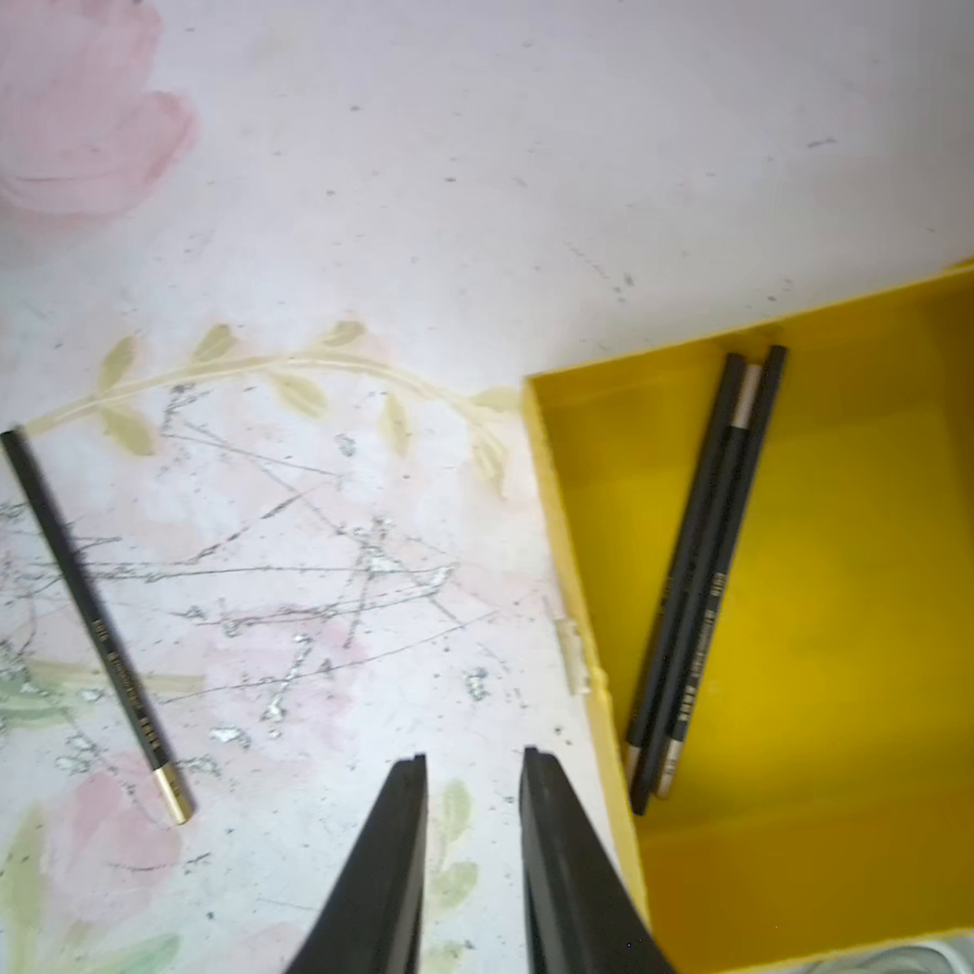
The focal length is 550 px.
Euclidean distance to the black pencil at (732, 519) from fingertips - 167 mm
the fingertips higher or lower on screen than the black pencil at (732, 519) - lower
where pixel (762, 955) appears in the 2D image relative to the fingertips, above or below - below
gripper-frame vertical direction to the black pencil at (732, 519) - down
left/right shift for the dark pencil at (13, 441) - left 202 mm
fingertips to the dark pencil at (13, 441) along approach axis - 157 mm
